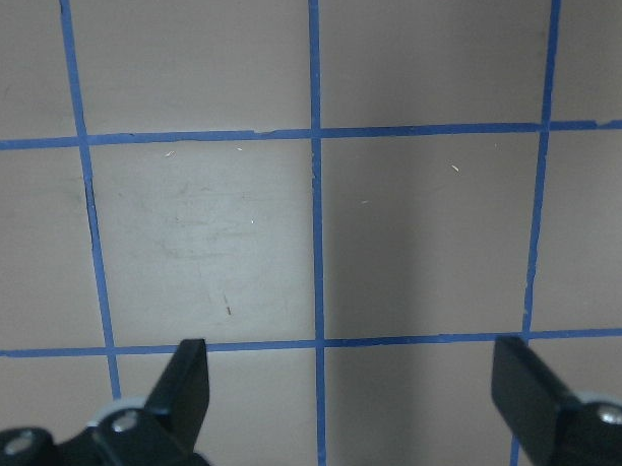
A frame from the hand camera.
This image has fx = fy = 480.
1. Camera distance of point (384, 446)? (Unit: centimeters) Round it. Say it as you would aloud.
fifty-nine centimetres
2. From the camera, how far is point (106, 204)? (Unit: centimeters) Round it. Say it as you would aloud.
fifty-one centimetres
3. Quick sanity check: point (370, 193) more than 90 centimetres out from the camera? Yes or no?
no
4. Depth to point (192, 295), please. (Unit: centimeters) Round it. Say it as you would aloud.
fifty-four centimetres
